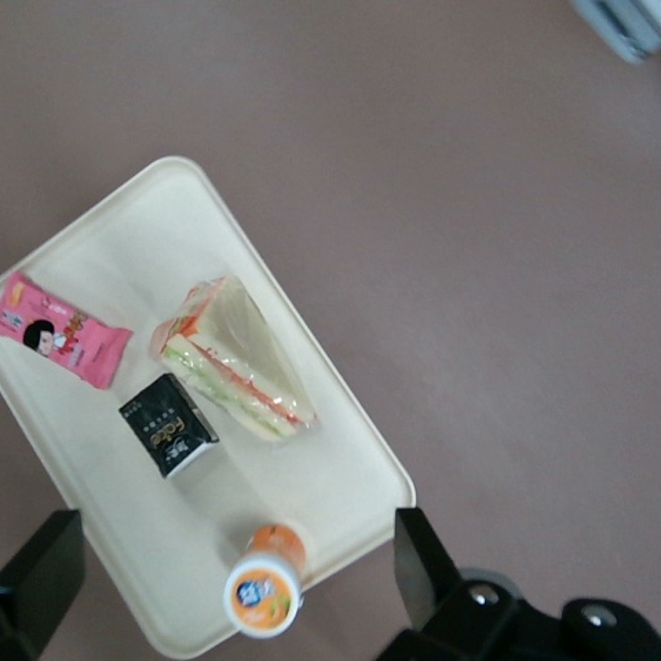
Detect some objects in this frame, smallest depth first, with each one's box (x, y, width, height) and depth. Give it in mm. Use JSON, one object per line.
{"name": "wrapped sandwich", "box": [151, 275, 164, 164], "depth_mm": 366}
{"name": "orange bottle", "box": [223, 525, 83, 113], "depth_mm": 374}
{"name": "black small box", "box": [120, 373, 99, 105], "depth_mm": 442}

